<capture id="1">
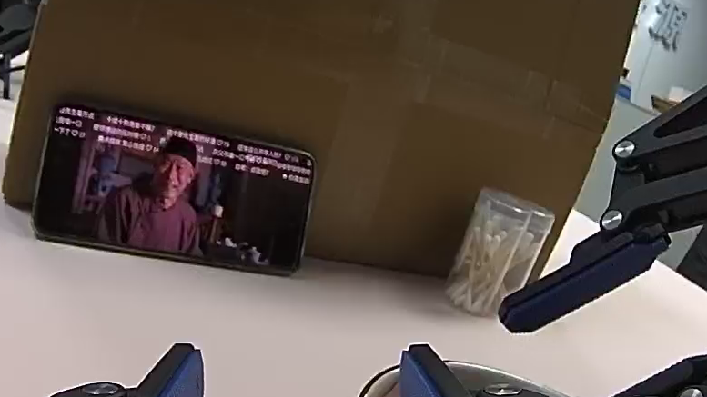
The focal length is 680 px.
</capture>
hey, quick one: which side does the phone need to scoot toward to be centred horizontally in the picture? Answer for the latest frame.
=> Right.
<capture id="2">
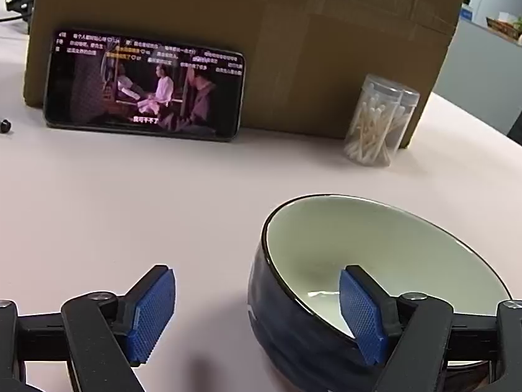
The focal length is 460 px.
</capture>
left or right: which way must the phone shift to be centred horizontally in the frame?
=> Right.
